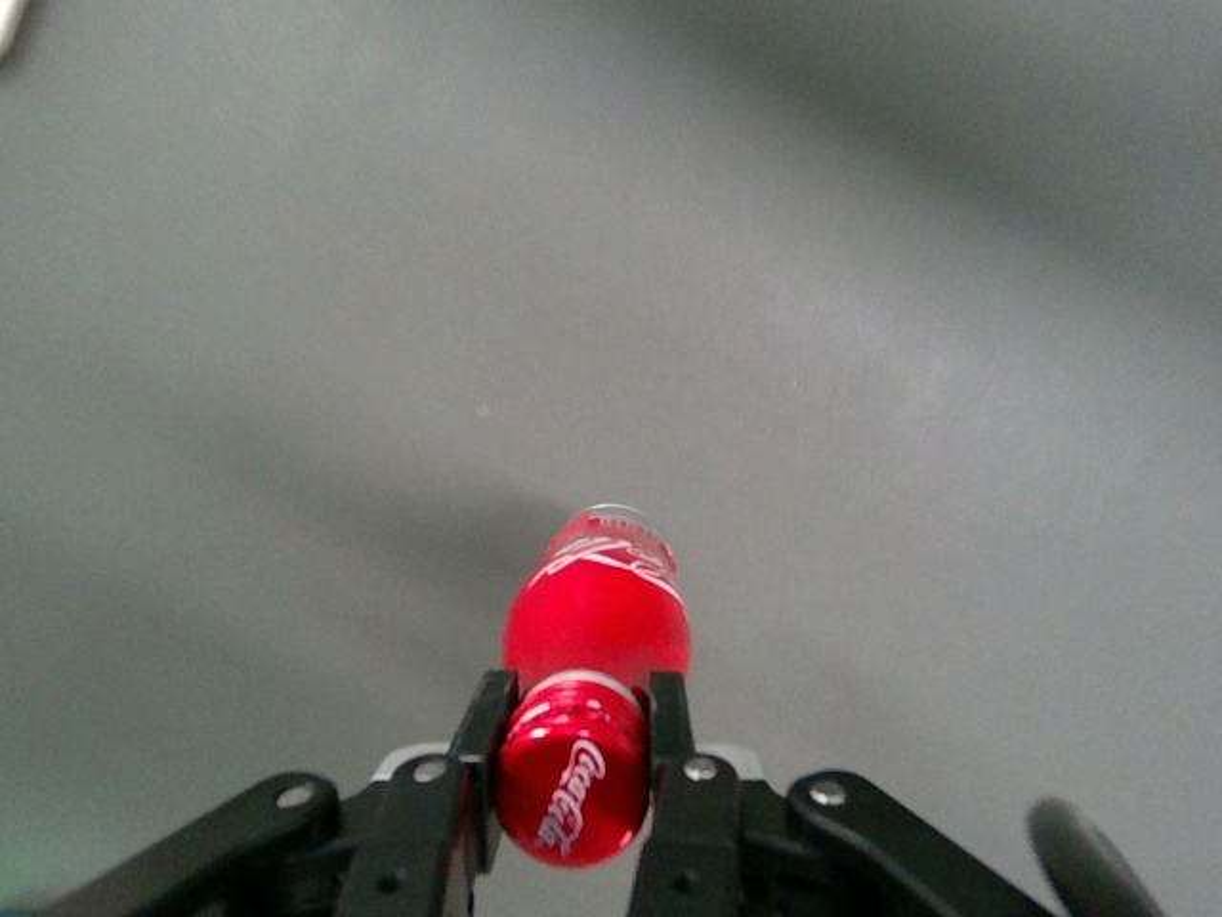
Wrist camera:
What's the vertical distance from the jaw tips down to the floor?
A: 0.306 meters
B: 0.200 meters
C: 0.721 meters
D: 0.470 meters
A
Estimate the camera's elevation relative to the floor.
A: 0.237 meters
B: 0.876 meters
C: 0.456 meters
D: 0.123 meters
C
